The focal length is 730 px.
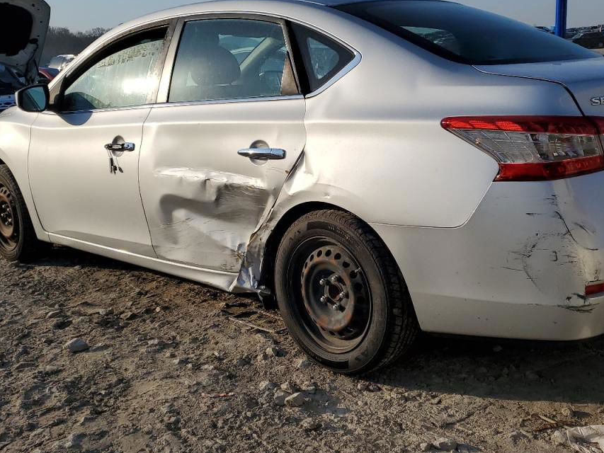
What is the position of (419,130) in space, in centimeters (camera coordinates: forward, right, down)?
(264, 43, -35)

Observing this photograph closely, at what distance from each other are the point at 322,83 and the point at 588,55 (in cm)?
124

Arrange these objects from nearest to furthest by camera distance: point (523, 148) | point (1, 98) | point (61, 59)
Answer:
point (523, 148), point (1, 98), point (61, 59)

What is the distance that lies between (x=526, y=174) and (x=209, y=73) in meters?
1.78

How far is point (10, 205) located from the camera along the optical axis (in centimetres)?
498

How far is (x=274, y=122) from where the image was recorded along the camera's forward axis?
3138mm

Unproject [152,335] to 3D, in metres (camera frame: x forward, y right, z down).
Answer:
(3.71, -0.75, 0.55)

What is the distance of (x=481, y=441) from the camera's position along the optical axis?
2.62m

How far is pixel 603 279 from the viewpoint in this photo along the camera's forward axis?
95.9 inches

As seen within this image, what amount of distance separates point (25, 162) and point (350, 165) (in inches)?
105

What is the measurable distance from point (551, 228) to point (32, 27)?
6.86 metres

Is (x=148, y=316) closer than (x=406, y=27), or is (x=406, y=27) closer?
(x=406, y=27)

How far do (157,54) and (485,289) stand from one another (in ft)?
7.29

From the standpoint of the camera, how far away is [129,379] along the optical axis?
3.23m

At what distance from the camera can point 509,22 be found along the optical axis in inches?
142

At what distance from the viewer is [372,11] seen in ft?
10.6

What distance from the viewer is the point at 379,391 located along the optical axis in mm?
3019

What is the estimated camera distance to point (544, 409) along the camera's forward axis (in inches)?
110

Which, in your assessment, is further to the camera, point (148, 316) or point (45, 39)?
point (45, 39)

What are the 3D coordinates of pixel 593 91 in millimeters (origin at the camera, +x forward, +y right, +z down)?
(2493, 1012, -469)

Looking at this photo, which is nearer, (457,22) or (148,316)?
(457,22)

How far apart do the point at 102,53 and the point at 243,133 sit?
1.44 meters

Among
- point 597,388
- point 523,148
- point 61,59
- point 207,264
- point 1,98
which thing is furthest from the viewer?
point 61,59
